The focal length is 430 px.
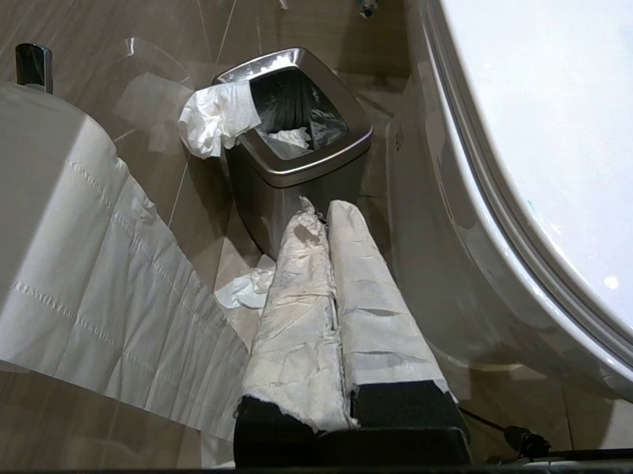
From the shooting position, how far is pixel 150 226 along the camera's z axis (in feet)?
0.773

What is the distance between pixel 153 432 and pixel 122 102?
15.86 inches

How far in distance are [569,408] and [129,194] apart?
0.750m

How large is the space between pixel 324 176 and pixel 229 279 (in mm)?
325

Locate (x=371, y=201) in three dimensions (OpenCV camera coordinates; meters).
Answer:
(0.112, -0.075, 0.911)

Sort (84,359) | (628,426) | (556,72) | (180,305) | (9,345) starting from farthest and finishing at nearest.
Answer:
1. (628,426)
2. (556,72)
3. (180,305)
4. (84,359)
5. (9,345)

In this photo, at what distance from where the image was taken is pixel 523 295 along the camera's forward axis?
14.46 inches

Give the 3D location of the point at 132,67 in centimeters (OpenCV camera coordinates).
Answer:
(-17.7, -16.3, 40.0)

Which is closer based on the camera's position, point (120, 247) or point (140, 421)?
point (120, 247)

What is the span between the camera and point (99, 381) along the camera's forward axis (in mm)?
190

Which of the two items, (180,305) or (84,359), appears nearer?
(84,359)

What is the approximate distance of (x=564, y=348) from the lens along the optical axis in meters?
0.357

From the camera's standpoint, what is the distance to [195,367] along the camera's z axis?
0.339 m

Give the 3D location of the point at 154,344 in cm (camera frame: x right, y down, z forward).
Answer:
(-9.9, 6.6, 25.3)

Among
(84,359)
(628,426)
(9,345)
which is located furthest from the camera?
(628,426)

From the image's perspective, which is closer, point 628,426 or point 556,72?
point 556,72

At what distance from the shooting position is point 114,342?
202 millimetres

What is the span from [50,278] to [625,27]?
0.560m

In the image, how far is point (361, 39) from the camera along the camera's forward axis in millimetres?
1022

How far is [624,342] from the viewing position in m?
0.316

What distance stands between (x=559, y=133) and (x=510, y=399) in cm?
47.7

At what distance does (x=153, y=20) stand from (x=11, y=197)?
0.371 m

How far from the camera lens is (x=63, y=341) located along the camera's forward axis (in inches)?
6.29
